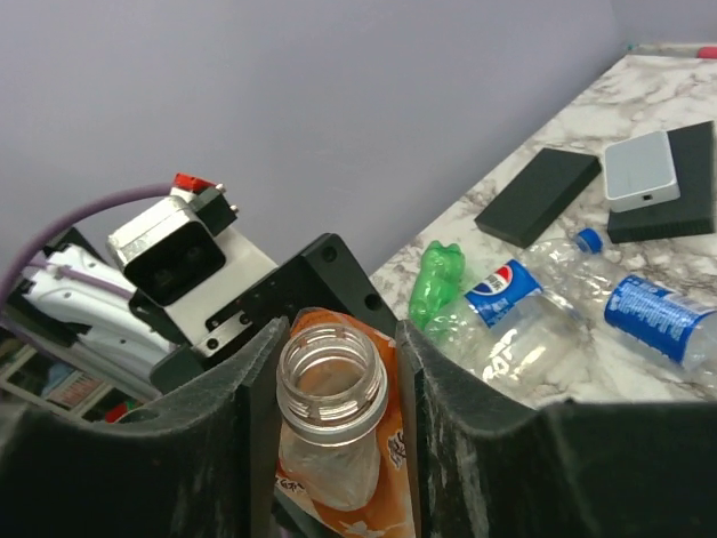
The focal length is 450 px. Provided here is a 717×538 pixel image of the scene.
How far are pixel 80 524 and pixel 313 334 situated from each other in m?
0.09

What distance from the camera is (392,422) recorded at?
12.9 cm

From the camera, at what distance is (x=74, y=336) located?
46.0cm

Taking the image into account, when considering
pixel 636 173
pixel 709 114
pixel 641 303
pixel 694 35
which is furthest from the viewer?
pixel 694 35

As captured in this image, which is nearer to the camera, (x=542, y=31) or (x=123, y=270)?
(x=123, y=270)

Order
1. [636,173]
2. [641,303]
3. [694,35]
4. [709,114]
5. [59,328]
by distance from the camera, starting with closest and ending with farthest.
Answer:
[641,303]
[59,328]
[636,173]
[709,114]
[694,35]

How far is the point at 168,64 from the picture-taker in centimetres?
59.3

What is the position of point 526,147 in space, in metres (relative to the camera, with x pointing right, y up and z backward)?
(0.283, 0.203, -0.746)

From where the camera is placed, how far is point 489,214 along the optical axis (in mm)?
657

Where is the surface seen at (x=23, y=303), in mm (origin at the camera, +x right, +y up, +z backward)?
(-308, -32, -411)

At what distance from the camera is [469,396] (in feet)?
0.27

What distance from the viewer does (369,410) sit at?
0.382 feet

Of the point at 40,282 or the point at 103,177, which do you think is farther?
the point at 103,177

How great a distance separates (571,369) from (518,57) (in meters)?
0.54

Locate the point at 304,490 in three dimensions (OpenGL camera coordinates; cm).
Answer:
(-1.6, -6.5, -13.0)

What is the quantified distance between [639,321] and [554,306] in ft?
0.30

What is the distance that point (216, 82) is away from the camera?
62.2 cm

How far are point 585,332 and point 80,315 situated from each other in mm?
507

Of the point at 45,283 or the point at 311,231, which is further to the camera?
the point at 311,231

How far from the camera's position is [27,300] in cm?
41.2

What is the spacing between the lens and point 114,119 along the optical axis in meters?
0.60

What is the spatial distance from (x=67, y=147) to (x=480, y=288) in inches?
22.46

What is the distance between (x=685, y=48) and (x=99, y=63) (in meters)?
0.84
